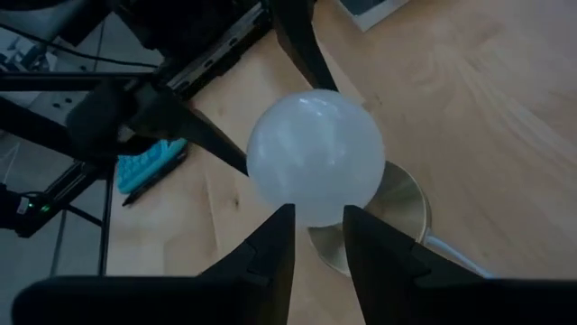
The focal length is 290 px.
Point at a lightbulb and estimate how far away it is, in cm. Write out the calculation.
Position in the image: (315, 153)
Edge pixels: (259, 120), (373, 193)
Size in pixels = √((373 - 259)² + (193 - 120)²) = 135 px
True size ≈ 5.8 cm
Distance from the camera = focal length × true size / size in pixels = 290 × 5.8 / 135 = 12.5 cm
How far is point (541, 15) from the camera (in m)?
0.239
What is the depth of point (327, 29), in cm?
37.9
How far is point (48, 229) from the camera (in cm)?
249.1
